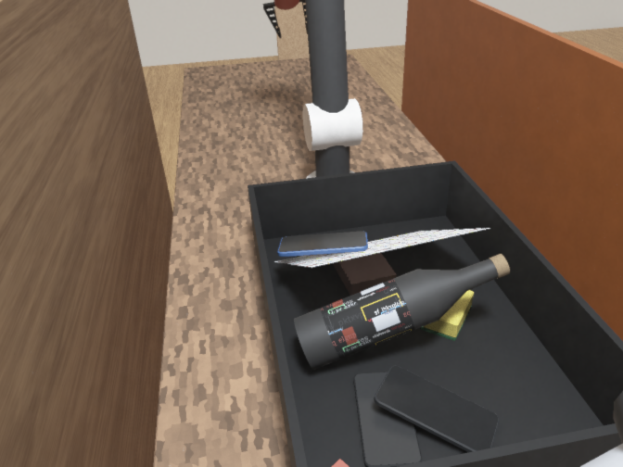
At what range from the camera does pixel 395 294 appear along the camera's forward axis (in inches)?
28.07

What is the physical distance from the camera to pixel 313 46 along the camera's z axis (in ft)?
3.295

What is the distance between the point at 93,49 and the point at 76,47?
153 mm

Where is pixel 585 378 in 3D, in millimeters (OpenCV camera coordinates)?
(354, 188, 686)

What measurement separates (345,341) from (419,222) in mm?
424

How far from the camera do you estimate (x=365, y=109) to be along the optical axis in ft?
5.217

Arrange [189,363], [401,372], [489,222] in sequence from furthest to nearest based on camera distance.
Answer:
[489,222]
[189,363]
[401,372]

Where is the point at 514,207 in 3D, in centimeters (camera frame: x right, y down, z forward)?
(54.7, -7.1, 143.3)

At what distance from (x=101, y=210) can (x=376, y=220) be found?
0.589m

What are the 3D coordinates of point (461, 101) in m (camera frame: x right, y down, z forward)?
(0.472, -0.416, 1.675)

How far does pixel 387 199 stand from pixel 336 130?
0.556 feet

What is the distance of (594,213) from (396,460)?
0.755 meters

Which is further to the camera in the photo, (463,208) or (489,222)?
(463,208)

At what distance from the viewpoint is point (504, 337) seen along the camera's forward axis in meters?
0.793

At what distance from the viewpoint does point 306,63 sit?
2.006 metres

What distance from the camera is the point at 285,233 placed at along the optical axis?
1034 mm

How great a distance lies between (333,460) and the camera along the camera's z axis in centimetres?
63.8

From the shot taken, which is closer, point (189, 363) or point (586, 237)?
point (189, 363)

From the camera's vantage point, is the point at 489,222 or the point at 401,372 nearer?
the point at 401,372

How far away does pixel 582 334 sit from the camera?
0.679 m

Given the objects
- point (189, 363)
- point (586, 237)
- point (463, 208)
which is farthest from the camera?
point (586, 237)

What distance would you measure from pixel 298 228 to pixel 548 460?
616mm

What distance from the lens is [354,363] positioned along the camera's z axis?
0.762 m
